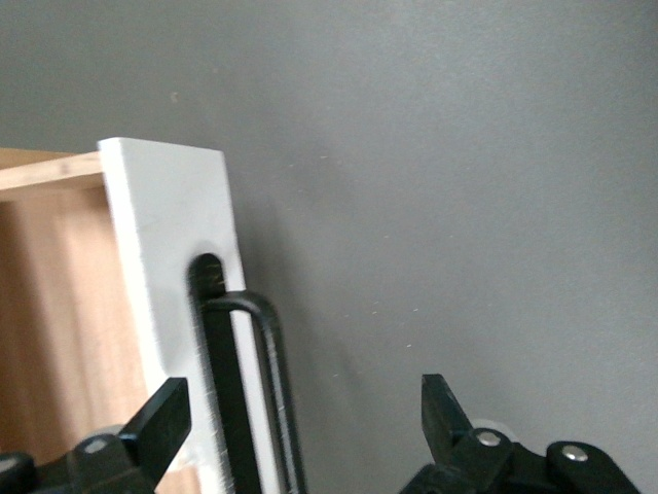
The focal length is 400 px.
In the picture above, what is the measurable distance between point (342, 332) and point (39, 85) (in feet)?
1.236

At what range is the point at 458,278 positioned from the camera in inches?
12.57

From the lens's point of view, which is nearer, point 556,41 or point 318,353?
point 556,41

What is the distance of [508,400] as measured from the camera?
12.81 inches

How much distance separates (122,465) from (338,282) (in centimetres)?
25.7

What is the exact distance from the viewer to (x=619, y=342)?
29.7 cm

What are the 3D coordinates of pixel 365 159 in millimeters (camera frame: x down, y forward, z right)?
(-74, 321, 27)

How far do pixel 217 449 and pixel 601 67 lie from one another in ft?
1.104

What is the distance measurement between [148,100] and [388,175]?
228 mm

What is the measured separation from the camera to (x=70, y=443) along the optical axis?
313mm

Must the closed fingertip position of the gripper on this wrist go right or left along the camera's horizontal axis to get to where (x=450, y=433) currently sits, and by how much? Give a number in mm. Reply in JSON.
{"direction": "right", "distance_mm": 45}

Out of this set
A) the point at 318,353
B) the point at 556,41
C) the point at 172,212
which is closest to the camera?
the point at 172,212

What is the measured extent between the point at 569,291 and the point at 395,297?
13.2 cm

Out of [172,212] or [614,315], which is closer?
[172,212]

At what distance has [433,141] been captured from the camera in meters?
0.306

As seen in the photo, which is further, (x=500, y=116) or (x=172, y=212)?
(x=500, y=116)

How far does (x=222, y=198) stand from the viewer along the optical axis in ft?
0.741

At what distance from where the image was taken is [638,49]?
26.4 cm

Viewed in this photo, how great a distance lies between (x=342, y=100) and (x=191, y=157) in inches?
6.26

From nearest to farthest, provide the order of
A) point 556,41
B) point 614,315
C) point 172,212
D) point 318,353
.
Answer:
point 172,212 < point 556,41 < point 614,315 < point 318,353

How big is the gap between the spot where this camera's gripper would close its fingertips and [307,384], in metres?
0.213

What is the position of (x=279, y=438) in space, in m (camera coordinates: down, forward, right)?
(0.093, 0.196, -0.026)

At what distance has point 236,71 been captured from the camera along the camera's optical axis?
0.334m

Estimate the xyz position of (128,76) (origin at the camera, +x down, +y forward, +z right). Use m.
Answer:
(-0.159, 0.360, -0.186)

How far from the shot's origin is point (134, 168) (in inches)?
6.31

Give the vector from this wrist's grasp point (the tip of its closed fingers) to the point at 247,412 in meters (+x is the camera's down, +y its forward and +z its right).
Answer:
(0.018, 0.034, -0.032)

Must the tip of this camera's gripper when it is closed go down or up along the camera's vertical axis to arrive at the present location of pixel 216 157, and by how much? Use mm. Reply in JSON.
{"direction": "up", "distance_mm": 115}
